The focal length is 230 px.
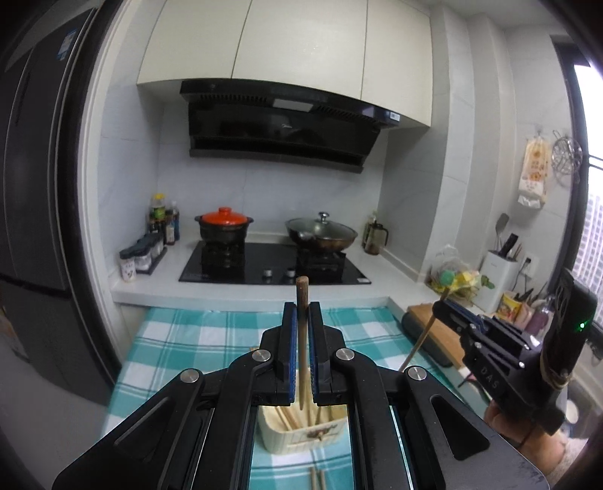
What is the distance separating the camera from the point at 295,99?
2.377 feet

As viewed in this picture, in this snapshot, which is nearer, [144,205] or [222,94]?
[222,94]

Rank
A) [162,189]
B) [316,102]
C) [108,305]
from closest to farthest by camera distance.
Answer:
[108,305], [316,102], [162,189]

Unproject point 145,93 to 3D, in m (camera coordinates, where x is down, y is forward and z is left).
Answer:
(-0.639, 0.630, 0.630)

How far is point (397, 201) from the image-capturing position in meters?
1.15

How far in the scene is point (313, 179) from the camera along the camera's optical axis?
1.21m

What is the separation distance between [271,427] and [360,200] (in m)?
1.23

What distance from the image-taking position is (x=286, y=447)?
294 mm

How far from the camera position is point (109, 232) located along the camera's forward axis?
23.21 inches

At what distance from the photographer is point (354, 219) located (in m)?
1.34

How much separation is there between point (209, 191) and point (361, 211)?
859mm

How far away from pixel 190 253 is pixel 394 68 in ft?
4.04

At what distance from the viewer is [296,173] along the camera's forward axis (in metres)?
1.18

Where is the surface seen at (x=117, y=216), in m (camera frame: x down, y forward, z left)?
(-0.119, 0.633, 0.647)

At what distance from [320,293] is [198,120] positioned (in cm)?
86.3

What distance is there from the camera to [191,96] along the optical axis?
2.174 ft

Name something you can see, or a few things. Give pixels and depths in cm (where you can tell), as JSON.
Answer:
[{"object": "wooden chopstick", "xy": [302, 339]}, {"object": "red-lidded pot", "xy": [224, 226], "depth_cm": 84.8}, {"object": "teal checked cloth", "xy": [189, 339], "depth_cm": 56.7}, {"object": "black hob", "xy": [271, 264]}, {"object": "dark fridge", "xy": [38, 189]}, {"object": "lidded wok", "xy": [320, 232]}]

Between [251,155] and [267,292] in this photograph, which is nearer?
[267,292]
